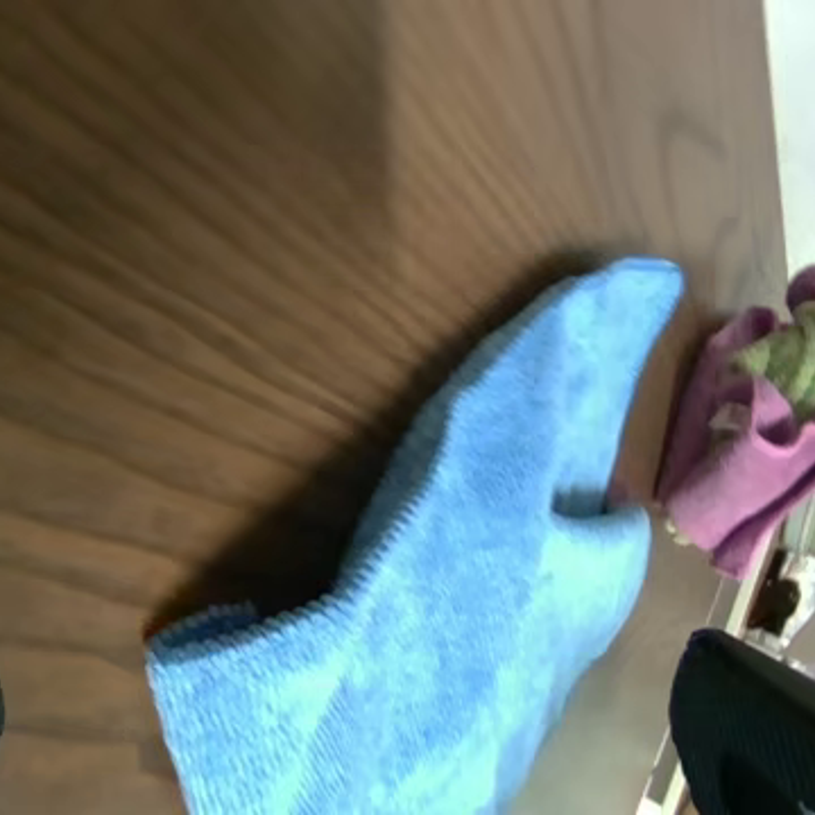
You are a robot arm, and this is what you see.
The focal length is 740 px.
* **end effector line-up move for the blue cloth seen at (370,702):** Right 1.4 cm; down 9.0 cm.
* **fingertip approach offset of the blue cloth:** 7.5 cm.
